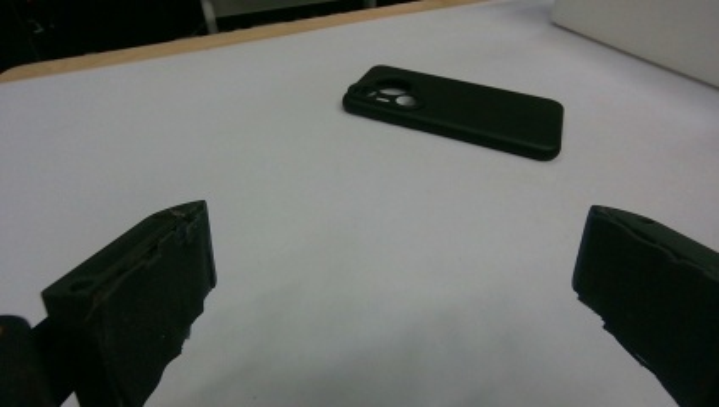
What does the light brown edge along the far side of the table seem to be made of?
It seems to be made of wood.
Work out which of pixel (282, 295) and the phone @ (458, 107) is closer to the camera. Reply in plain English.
Between pixel (282, 295) and the phone @ (458, 107), the one closer to the camera is pixel (282, 295).
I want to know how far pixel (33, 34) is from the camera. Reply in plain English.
In camera coordinates, pixel (33, 34) has a depth of 112.8 centimetres.
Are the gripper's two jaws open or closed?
open, spread apart
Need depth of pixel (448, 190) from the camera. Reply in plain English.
The picture puts pixel (448, 190) at a depth of 23.0 centimetres.
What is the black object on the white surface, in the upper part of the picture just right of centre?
a phone or phone case
